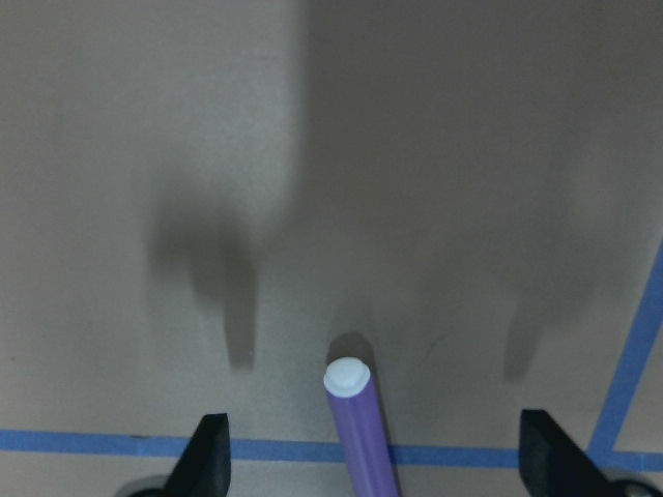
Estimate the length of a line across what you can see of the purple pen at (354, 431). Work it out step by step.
Actual size: about 1.5 cm
Opposite edges: (339, 435), (382, 424)
Size in pixels = sqrt((382 - 339)^2 + (435 - 424)^2) = 44 px
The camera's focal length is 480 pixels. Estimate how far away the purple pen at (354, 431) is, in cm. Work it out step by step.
Distance = focal length * actual size / size in pixels = 480 * 1.5 / 44 = 16.4 cm
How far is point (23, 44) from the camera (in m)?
0.12
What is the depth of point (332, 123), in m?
0.13
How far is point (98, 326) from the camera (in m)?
0.15
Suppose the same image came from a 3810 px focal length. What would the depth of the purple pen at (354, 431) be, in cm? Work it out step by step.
Distance = focal length * actual size / size in pixels = 3810 * 1.5 / 44 = 129.9 cm
